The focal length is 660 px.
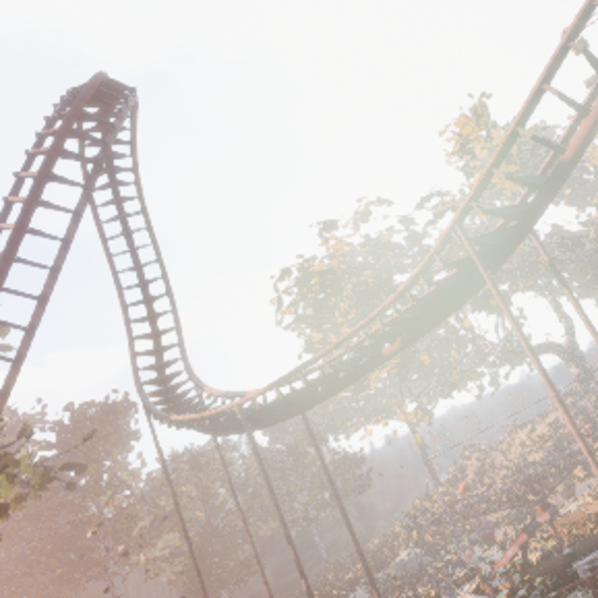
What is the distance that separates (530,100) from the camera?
12.2m

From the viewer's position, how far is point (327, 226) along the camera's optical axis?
2102 inches

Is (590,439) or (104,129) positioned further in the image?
(104,129)

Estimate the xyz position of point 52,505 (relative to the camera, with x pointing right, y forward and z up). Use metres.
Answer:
(-24.00, 75.76, -19.73)

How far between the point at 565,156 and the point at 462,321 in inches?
1883

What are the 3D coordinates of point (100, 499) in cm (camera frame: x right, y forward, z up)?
(-2163, 8436, -2157)

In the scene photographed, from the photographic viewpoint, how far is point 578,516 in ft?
95.0

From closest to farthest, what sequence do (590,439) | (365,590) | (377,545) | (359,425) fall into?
(590,439) → (365,590) → (377,545) → (359,425)

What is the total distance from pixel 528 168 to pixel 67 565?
58024mm

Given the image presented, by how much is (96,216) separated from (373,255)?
25.9 m

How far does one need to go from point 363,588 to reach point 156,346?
26.8m

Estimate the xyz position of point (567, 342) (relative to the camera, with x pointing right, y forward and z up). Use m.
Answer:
(25.60, 61.18, -3.80)

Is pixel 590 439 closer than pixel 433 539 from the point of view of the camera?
Yes

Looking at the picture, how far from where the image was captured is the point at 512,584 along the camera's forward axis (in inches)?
950

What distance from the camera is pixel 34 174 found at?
21.0 meters

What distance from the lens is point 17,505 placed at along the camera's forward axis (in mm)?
29489

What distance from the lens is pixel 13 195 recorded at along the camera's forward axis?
2155 centimetres

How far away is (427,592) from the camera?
1471 inches

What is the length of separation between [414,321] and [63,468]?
17.3 metres

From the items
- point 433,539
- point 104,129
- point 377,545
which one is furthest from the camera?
point 377,545

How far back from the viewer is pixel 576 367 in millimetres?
60476

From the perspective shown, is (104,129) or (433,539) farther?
(433,539)

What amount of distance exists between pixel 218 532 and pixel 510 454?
1105 inches
